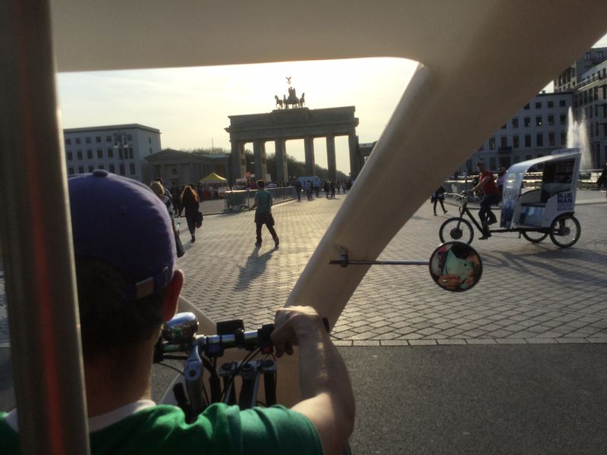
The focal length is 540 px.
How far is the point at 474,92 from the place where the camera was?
1.85 meters

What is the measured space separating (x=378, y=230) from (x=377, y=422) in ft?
6.70

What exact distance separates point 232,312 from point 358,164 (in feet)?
223

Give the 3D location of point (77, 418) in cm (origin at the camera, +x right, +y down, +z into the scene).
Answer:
(-26, 22, 63)

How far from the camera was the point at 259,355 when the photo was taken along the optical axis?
8.81 feet

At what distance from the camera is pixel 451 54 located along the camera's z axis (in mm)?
1823

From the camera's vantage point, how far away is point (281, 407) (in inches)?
42.4

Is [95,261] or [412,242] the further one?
[412,242]

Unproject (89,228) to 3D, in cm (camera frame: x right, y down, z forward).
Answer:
(-39, 0, 99)

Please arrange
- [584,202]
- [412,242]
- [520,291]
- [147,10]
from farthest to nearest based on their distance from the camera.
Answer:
[584,202]
[412,242]
[520,291]
[147,10]

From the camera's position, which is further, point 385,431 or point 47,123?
point 385,431

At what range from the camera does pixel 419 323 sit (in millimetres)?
6348

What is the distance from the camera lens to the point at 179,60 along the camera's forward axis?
201cm

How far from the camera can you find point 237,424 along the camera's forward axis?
1.00 metres

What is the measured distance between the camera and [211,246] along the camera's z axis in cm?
1575

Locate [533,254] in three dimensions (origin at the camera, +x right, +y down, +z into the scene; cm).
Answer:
(461, 54, 1082)

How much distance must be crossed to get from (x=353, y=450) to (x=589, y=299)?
4.96 meters

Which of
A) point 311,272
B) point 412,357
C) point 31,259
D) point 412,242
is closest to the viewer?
point 31,259

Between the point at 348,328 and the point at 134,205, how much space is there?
546cm

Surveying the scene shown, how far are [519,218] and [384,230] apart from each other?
35.4 feet

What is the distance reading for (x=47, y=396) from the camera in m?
0.61

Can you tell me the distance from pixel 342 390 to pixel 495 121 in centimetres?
119

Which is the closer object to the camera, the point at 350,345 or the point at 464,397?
the point at 464,397
